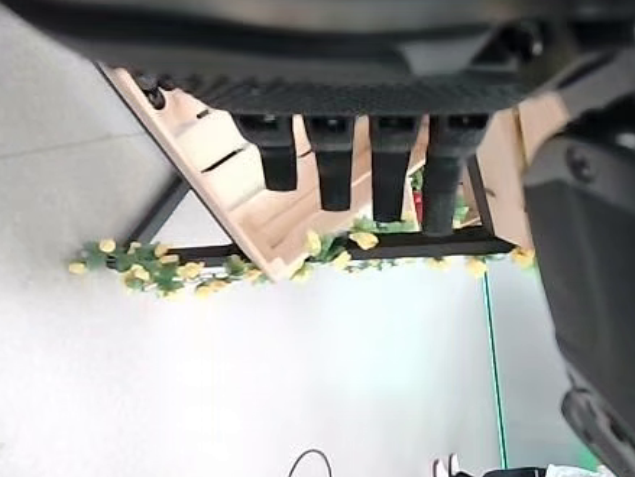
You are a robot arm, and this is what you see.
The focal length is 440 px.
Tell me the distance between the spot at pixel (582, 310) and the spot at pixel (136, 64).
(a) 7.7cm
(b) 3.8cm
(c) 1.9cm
a
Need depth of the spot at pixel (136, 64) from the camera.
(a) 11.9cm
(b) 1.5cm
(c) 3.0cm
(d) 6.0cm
d
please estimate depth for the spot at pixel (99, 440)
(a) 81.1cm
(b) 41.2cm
a
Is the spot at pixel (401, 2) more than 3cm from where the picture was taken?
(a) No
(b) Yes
b
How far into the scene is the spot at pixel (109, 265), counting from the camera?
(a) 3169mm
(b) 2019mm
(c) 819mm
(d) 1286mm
c
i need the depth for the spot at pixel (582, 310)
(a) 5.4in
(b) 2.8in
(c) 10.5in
b
